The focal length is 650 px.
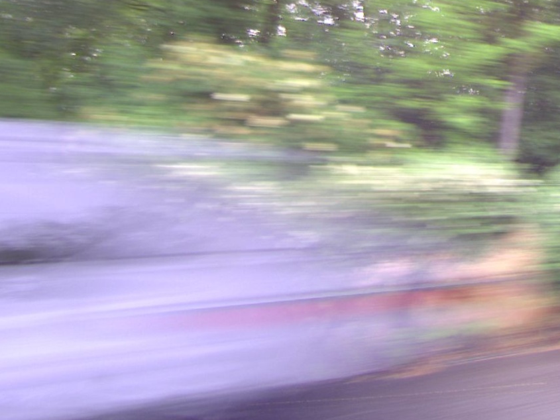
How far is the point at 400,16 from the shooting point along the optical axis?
12.0m

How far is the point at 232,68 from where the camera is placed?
10.2 m

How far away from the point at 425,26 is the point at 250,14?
412cm

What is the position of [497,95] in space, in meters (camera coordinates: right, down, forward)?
(4.80, -2.44, 13.85)

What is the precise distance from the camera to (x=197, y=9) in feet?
48.0

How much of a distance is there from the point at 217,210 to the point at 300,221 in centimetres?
40

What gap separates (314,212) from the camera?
6.08 ft

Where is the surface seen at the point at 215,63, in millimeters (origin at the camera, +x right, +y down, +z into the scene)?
(-983, -2231, 10610)

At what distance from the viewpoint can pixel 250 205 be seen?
69.7 inches

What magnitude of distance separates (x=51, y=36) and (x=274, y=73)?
13663 mm

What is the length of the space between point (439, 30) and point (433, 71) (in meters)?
0.82

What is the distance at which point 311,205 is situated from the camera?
1.90 m

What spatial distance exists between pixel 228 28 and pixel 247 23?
71 cm

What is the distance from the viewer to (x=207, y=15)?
51.1ft

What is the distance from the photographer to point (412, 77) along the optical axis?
12822 mm

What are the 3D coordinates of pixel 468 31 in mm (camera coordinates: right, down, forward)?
(3614, -3337, 12085)

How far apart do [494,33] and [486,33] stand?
0.30 metres

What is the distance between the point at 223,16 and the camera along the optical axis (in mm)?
14453
